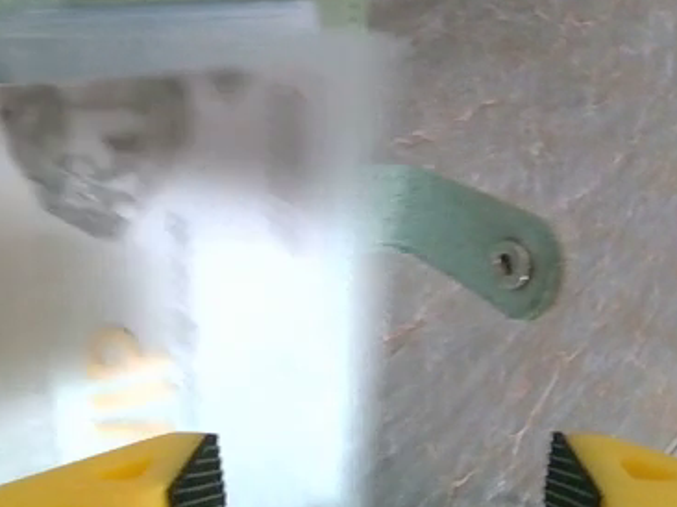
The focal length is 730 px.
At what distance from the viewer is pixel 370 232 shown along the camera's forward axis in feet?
0.54

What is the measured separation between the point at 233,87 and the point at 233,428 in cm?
7.0

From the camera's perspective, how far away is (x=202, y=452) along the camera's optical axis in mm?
88

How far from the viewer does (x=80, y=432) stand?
0.389ft

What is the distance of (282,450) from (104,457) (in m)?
0.09

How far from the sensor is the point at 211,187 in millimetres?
123

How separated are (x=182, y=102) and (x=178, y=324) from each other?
38 mm

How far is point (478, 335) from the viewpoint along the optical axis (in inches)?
9.26

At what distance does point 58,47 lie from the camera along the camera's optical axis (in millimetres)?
98

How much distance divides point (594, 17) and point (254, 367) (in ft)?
0.51

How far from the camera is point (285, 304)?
14.9cm

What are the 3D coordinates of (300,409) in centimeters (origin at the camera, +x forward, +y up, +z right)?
(16.9, -3.5, -0.8)

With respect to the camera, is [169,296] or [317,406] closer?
[169,296]

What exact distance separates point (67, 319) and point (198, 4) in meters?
0.05

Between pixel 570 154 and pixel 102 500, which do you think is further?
pixel 570 154

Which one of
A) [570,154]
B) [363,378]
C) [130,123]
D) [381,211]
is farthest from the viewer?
[570,154]

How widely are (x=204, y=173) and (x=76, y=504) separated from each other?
0.06 meters

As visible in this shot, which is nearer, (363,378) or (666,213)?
(363,378)

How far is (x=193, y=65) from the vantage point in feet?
0.37

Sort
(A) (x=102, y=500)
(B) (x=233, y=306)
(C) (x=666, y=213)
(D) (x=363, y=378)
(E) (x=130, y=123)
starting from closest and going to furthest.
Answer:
(A) (x=102, y=500) → (E) (x=130, y=123) → (B) (x=233, y=306) → (D) (x=363, y=378) → (C) (x=666, y=213)

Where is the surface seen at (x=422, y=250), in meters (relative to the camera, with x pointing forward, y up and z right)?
(0.159, 0.001, 0.018)

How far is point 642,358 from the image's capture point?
0.41 meters

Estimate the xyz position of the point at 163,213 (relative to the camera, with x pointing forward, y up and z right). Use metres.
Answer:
(0.117, 0.006, -0.028)
